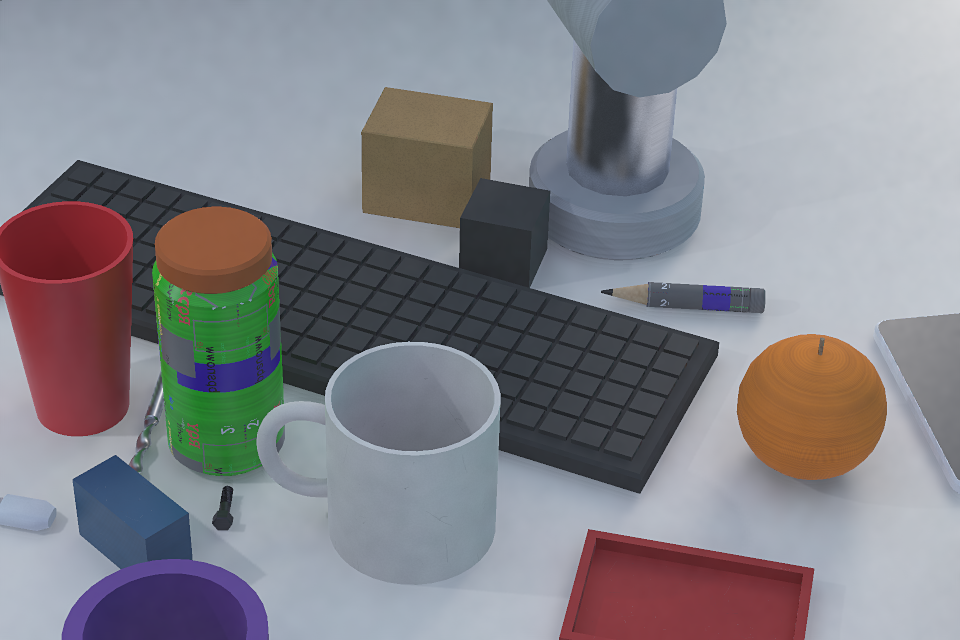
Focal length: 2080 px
Estimate depth: the block at (504,231).
(A) 181 inches
(B) 94 inches
(C) 49 inches
(D) 349 inches
Answer: C
Tell me the distance from the viewpoint to the cup at (71,314).
(A) 80 inches
(B) 43 inches
Answer: B
What's the range from the camera to point (398,439)?
(A) 23 inches
(B) 44 inches
Answer: B
